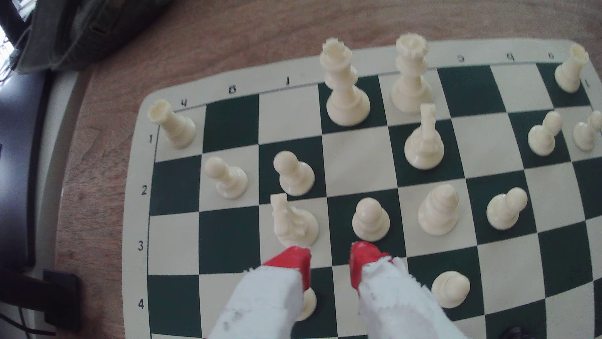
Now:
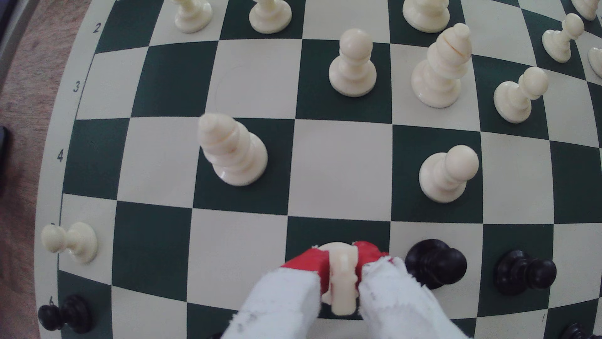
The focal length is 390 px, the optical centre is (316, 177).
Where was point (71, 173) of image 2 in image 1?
[155, 318]
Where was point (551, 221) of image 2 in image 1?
[543, 296]
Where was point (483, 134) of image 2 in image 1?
[479, 247]
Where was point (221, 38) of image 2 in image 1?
[260, 202]
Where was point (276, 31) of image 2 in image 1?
[304, 193]
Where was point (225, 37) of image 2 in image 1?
[263, 202]
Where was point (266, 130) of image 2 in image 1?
[312, 277]
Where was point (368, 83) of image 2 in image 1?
[384, 228]
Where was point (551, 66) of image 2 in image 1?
[537, 162]
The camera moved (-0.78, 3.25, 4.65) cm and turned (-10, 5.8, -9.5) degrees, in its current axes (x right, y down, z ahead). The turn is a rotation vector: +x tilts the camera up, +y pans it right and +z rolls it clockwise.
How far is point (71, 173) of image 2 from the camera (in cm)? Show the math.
Same point in image 1: (155, 318)
Lens distortion: too large to triangulate
Estimated depth: about 14.8 cm
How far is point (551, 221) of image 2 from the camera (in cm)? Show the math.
Same point in image 1: (543, 296)
Lens distortion: too large to triangulate
Estimated depth: about 13.4 cm
